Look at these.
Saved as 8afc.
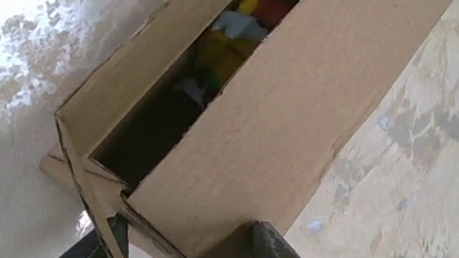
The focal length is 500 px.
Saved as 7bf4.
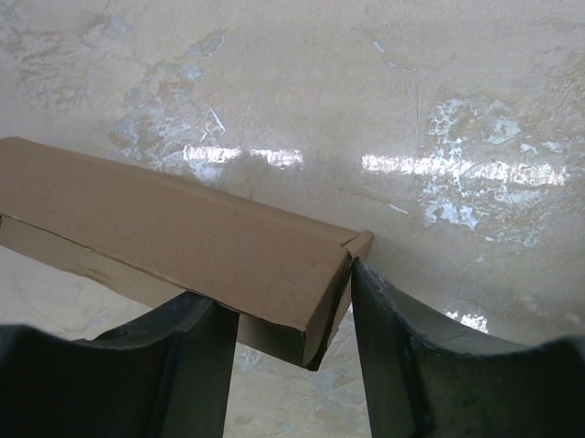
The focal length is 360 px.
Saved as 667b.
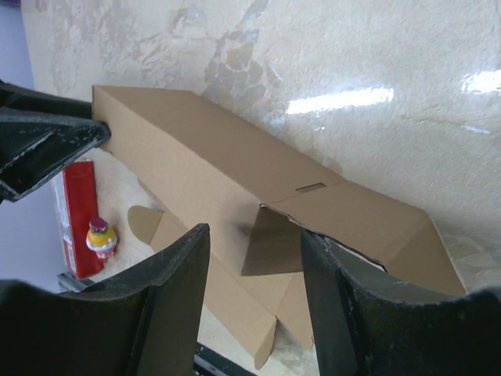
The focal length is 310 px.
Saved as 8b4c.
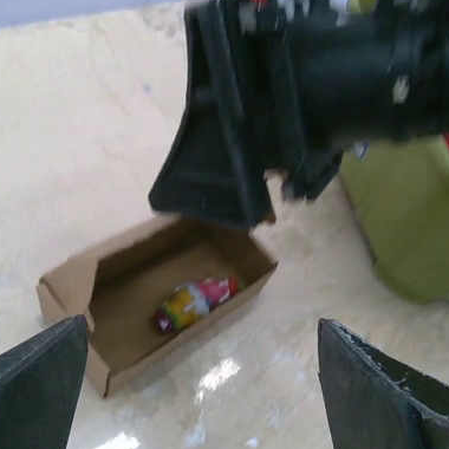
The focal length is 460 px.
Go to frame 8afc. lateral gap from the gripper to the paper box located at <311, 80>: 3.8cm right
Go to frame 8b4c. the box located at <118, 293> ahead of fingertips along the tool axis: 16.9cm
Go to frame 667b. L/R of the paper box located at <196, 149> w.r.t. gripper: Left
